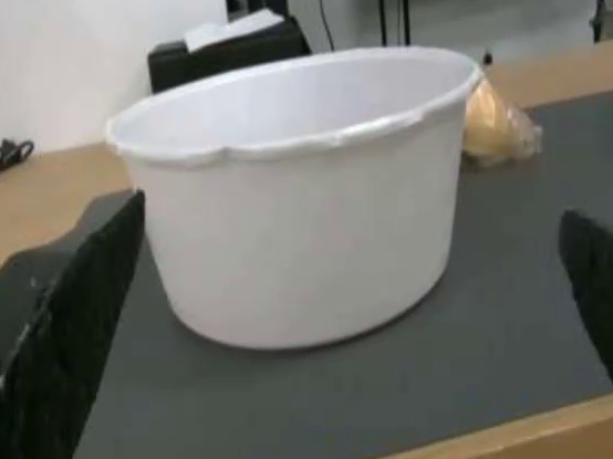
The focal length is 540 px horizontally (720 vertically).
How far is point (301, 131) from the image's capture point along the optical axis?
0.45m

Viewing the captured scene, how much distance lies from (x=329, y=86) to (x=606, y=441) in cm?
28.0

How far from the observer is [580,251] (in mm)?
116

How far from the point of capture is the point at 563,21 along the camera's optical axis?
3.21 metres

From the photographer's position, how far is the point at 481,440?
0.773ft

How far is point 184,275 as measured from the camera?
0.29 metres

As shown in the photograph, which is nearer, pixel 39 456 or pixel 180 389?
pixel 39 456

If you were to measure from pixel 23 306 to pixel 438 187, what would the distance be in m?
0.24

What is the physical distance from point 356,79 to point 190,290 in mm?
204

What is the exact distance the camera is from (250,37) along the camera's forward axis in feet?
2.28

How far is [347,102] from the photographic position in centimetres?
43.4

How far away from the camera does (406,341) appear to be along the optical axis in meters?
0.29

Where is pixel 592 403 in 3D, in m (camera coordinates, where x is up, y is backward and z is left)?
(-0.059, -0.243, -0.130)

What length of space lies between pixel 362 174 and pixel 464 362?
9.0cm

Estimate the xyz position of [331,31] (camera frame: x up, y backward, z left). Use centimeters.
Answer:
(83.1, -300.8, -13.9)

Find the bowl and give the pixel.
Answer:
(298, 191)

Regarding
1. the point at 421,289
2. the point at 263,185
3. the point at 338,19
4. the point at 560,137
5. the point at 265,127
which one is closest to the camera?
the point at 263,185

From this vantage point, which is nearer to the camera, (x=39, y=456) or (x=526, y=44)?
(x=39, y=456)
